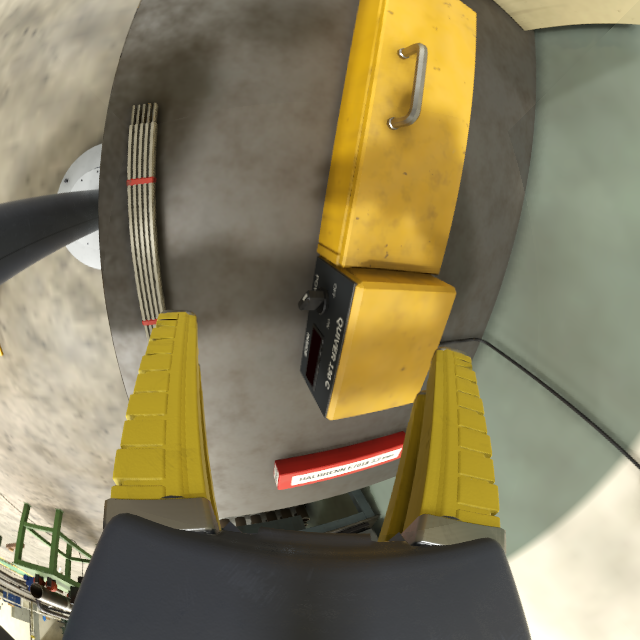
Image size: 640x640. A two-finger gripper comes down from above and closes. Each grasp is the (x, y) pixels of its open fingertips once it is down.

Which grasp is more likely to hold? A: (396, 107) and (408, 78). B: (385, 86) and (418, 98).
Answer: B

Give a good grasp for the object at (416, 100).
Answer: [[378, 101], [419, 121]]

